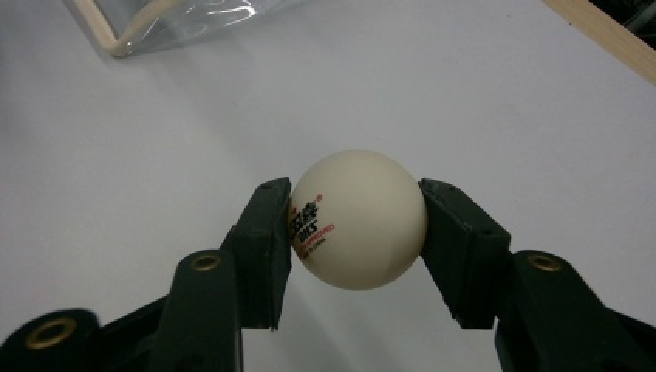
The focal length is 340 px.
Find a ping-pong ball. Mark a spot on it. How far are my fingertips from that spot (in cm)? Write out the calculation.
Where the fingertips would meet: at (354, 205), depth ≈ 11.2 cm
Ping-pong ball: at (358, 217), depth ≈ 7.4 cm
Forward = object depth − fingertip depth = 7.4 − 11.2 = -3.8 cm
Right of the fingertips ≈ -0.2 cm
Down from the fingertips ≈ 0.1 cm
Distance = √(forward² + right² + down²) = √((-3.8)² + (-0.2)² + 0.1²) = 3.8 cm
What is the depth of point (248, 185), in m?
0.184
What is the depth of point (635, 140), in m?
0.242
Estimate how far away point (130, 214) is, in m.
0.168
